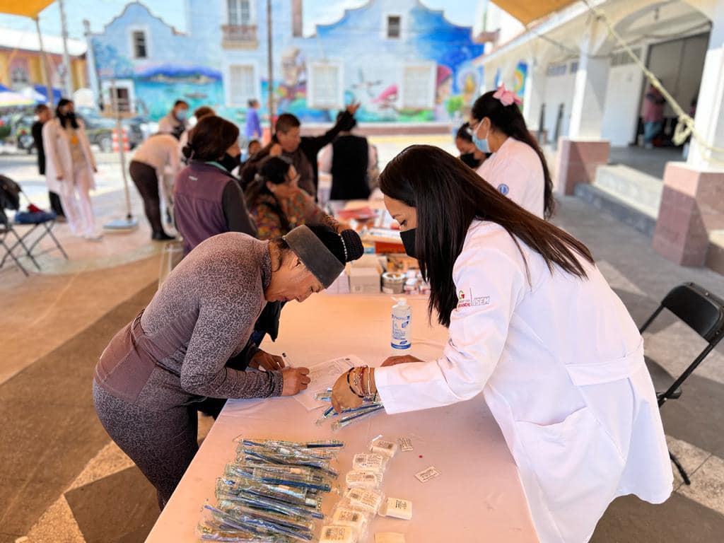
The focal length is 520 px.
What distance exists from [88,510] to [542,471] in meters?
1.81

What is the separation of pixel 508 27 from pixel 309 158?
41.5 ft

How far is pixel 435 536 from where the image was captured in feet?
3.47

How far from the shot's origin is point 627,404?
126 centimetres

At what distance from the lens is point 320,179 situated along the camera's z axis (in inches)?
231

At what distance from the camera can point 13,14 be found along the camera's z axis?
17.8 feet

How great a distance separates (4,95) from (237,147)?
835 centimetres

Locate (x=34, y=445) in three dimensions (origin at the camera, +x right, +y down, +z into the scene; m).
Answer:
(-1.57, 0.83, 2.46)

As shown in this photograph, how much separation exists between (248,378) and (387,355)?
54 cm

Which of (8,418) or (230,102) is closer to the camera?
(8,418)

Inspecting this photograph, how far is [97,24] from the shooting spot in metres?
20.5

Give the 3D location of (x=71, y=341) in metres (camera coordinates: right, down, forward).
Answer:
(-1.99, 0.48, 3.54)

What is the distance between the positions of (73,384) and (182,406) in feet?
6.32

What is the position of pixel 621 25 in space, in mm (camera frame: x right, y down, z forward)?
(3663, -3463, 7266)

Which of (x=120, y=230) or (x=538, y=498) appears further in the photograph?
(x=120, y=230)

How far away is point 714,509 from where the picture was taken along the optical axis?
2.05m

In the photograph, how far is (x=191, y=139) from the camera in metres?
2.66

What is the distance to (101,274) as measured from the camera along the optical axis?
4918 mm

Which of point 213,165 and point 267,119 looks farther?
point 267,119

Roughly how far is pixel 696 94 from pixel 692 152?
9.08 metres

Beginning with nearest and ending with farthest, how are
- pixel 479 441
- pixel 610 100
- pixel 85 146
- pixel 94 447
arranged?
1. pixel 479 441
2. pixel 94 447
3. pixel 85 146
4. pixel 610 100

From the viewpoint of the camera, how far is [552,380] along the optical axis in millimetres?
1229

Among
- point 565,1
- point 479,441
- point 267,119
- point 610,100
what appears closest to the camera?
point 479,441
